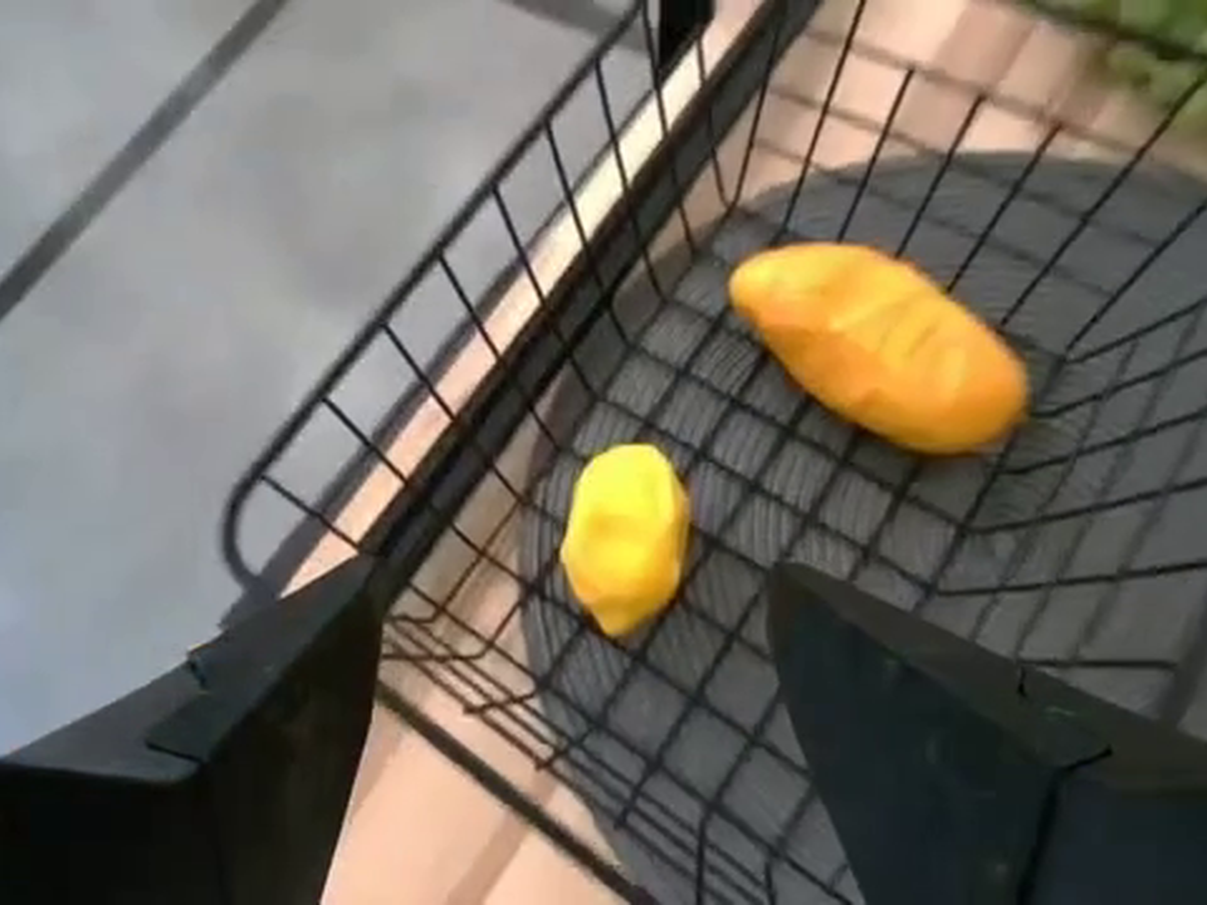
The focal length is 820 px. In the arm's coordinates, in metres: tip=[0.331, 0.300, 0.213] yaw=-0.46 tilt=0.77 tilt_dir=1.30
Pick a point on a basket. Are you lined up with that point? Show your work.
Basket: at (1092, 544)
Where the gripper would land if lowered vertically: (650, 735)
Gap right in the image: about 0.170 m
Gap up in the image: about 0.065 m
Image right, in the arm's axes = (cos(yaw), sin(yaw)) = (cos(-0.46), sin(-0.46)) = (0.896, -0.444)
Image up, in the arm's axes = (-sin(yaw), cos(yaw)) = (0.444, 0.896)
Move = gap right * image right + gap up * image up = 0.170 * (0.896, -0.444) + 0.065 * (0.444, 0.896) = (0.181, -0.017) m
New position = tip + move = (0.331, 0.300) + (0.181, -0.017) = (0.512, 0.283) m
Length of the move = sqrt(0.181^2 + (-0.017)^2) = 0.182 m
Lined up (within 0.02 m)? 0.182 >= 0.02, so no
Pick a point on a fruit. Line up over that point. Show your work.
Fruit: at (627, 531)
Where the gripper would land if lowered vertically: (650, 735)
Gap right in the image: about -0.002 m
Gap up in the image: about 0.066 m
Image right, in the arm's axes = (cos(yaw), sin(yaw)) = (cos(-0.46), sin(-0.46)) = (0.896, -0.444)
Image up, in the arm's axes = (-sin(yaw), cos(yaw)) = (0.444, 0.896)
Move = gap right * image right + gap up * image up = -0.002 * (0.896, -0.444) + 0.066 * (0.444, 0.896) = (0.028, 0.060) m
New position = tip + move = (0.331, 0.300) + (0.028, 0.060) = (0.359, 0.360) m
Length of the move = sqrt(0.028^2 + 0.060^2) = 0.066 m
Lined up already (within 0.02 m)? 0.066 >= 0.02, so no
